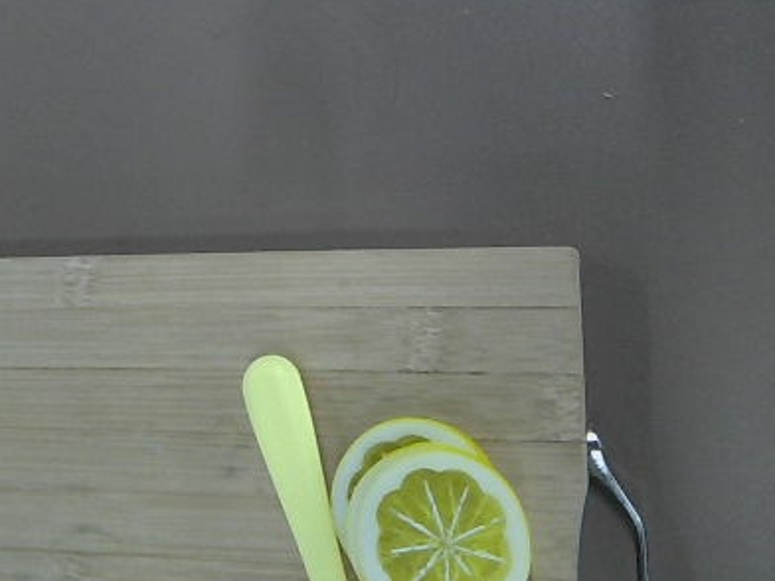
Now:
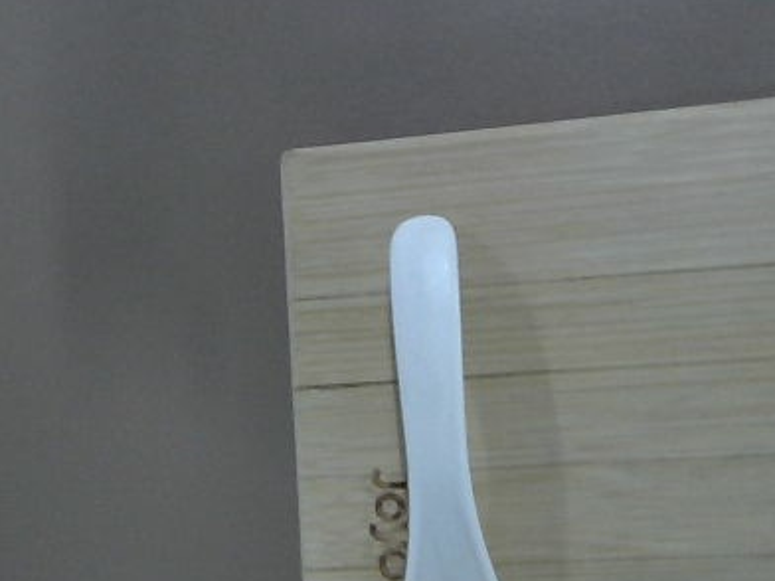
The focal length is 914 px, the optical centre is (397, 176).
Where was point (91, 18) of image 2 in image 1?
out of view
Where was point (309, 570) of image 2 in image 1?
out of view
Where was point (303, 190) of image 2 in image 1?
out of view
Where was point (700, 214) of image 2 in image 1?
out of view
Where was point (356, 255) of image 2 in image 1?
out of view
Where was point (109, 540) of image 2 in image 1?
out of view
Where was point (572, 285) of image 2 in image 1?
out of view
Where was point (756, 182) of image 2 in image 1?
[27, 314]
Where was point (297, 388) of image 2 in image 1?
out of view
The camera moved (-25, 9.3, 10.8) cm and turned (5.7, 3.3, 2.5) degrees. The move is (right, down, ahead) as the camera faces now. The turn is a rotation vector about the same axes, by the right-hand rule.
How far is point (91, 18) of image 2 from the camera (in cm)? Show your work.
In image 1: out of view, so can't triangulate
Estimated depth ≈ 28.3 cm
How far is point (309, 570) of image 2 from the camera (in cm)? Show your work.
In image 1: out of view, so can't triangulate
Estimated depth ≈ 23.2 cm
